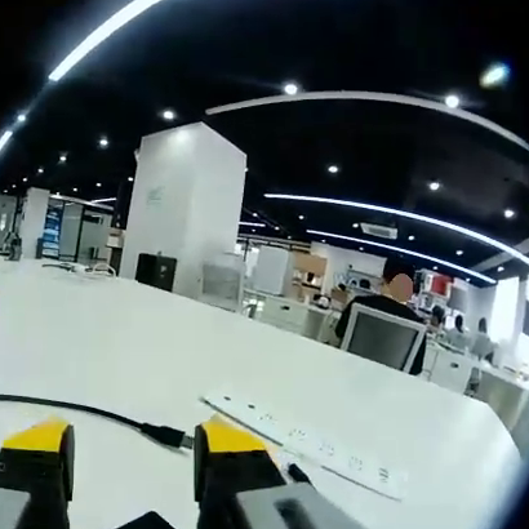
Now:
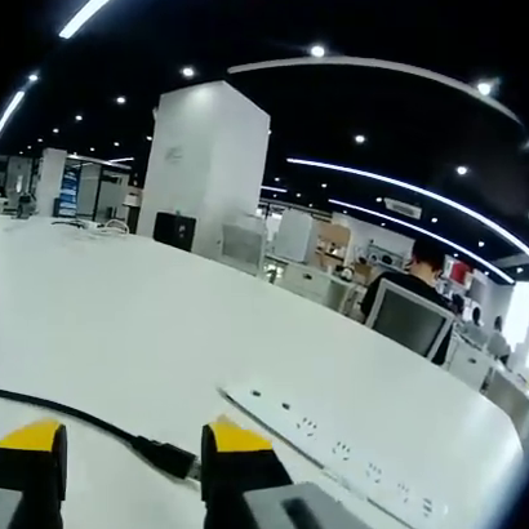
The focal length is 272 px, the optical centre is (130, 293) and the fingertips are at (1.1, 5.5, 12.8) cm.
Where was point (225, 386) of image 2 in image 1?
[206, 394]
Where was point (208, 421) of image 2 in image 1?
[200, 421]
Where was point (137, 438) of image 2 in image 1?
[142, 424]
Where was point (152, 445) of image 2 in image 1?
[154, 426]
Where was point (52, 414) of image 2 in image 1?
[62, 412]
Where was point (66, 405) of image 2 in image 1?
[76, 404]
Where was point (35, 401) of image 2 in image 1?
[49, 403]
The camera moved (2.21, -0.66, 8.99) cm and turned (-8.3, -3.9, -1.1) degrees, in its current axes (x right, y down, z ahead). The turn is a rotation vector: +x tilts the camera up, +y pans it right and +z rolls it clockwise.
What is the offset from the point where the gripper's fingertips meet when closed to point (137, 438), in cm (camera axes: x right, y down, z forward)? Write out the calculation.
Match in image 1: (142, 424)
Lens distortion: large, but it mostly cancels out here
Corrected for the turn = (142, 424) rotated by (8.3, 3.9, 1.1) degrees = (157, 379)
Shift in y = 379 - 438 = -59 px
Pixels from centre = 379 - 293 = 86 px
Depth = (focal length * move down - pixels from centre * move ahead) / shift = (272 * (-0.66) - 86 * 8.99) / (-59) = (-179.52 - 773.14) / (-59) = -952.66 / (-59) = 16.1 cm
Right of the camera: about 0.4 cm
Down from the camera: about 9.5 cm
Offset = (right, down, depth) - fingertips = (0.4, 9.5, 16.1) - (1.1, 5.5, 12.8) = (-0.7, 4.0, 3.3) cm
Is that point where the fingertips would close? no
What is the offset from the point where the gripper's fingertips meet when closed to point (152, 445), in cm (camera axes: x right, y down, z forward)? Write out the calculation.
Match in image 1: (154, 426)
Lens distortion: large, but it mostly cancels out here
Corrected for the turn = (154, 426) rotated by (8.3, 3.9, 1.1) degrees = (169, 381)
Shift in y = 381 - 445 = -64 px
Pixels from centre = 381 - 293 = 88 px
Depth = (focal length * move down - pixels from centre * move ahead) / shift = (272 * (-0.66) - 88 * 8.99) / (-64) = (-179.52 - 791.12) / (-64) = -970.64 / (-64) = 15.2 cm
Right of the camera: about 1.4 cm
Down from the camera: about 9.6 cm
Offset = (right, down, depth) - fingertips = (1.4, 9.6, 15.2) - (1.1, 5.5, 12.8) = (0.3, 4.1, 2.4) cm
Is that point where the fingertips would close? no
